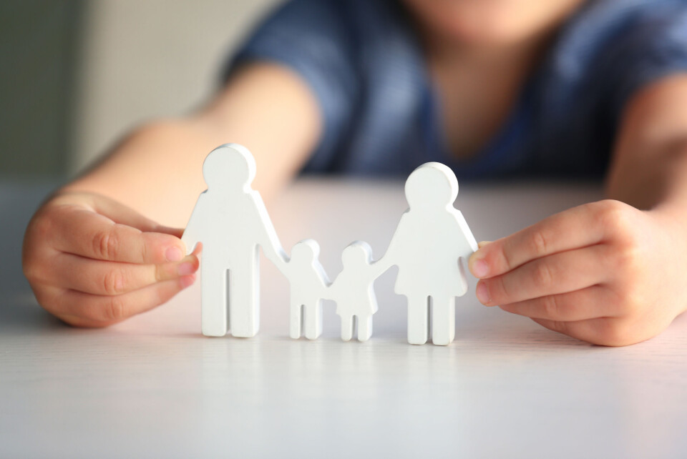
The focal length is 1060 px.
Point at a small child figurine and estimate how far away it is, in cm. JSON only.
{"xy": [305, 289], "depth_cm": 41.0}
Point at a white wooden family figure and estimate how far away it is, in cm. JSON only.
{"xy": [307, 279], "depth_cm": 40.9}
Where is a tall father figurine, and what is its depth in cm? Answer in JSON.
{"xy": [230, 242], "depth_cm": 41.4}
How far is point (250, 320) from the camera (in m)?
0.41
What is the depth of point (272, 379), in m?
0.37
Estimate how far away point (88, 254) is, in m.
0.41
